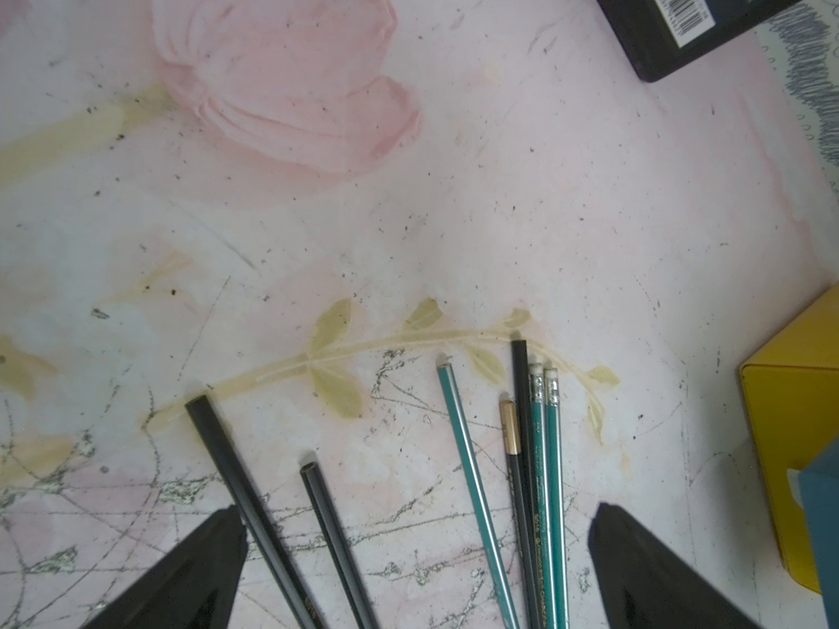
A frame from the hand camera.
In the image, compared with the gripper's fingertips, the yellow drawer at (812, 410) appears higher.
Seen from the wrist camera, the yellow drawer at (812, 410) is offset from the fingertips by 27.2 centimeters right.
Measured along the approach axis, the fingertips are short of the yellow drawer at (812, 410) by 13.9 centimeters.
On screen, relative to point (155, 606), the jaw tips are higher.
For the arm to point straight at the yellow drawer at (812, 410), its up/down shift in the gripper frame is 7.9 centimeters down.
